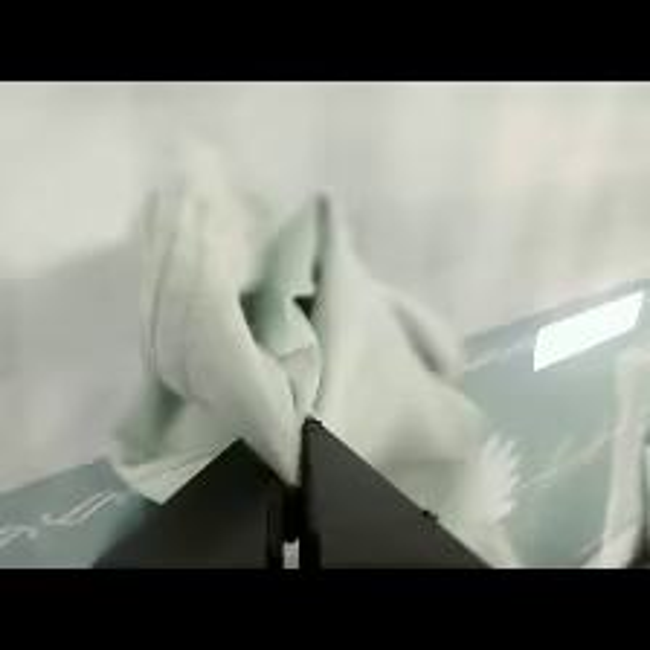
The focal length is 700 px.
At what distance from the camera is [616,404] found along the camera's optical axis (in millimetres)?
566

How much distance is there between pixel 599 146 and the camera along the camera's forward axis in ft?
1.386

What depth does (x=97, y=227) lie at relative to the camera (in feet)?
0.775

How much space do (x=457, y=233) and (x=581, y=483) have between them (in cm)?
30.1

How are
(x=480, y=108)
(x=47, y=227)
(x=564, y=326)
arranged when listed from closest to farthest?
(x=47, y=227)
(x=480, y=108)
(x=564, y=326)

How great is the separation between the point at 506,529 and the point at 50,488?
0.352 meters

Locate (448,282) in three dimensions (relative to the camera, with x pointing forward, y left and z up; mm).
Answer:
(375, -78, 29)

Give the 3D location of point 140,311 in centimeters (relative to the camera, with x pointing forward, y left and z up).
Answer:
(26.0, 6.0, 0.9)

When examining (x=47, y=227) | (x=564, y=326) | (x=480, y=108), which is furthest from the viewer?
(x=564, y=326)

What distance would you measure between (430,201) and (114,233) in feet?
0.543

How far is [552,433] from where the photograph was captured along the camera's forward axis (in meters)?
0.511

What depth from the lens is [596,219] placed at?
1.484 feet

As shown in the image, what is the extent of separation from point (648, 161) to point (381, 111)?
0.263 m

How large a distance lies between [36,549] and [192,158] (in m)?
0.159

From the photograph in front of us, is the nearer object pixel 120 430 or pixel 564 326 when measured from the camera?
pixel 120 430

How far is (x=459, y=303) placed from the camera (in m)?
0.389

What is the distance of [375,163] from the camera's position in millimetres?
308

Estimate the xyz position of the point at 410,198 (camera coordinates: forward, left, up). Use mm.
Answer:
(332, -51, 66)

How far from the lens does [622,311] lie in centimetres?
52.3

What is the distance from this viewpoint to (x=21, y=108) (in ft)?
0.669

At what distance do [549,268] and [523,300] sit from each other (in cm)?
2.9

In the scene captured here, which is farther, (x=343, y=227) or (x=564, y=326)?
(x=564, y=326)

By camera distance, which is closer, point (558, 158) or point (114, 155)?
point (114, 155)
